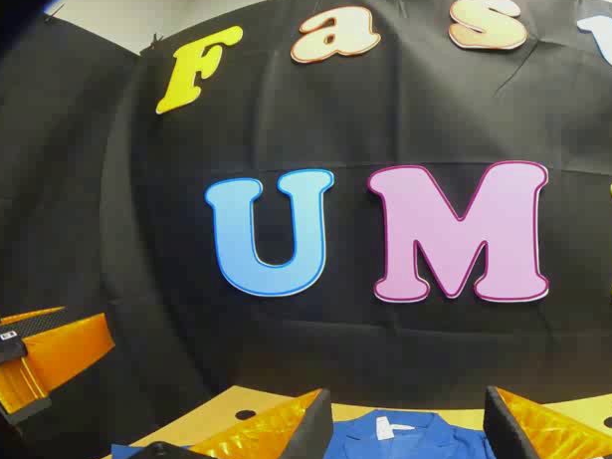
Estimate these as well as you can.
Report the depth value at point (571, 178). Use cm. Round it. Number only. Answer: 49
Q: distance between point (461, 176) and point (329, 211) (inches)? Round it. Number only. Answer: 11
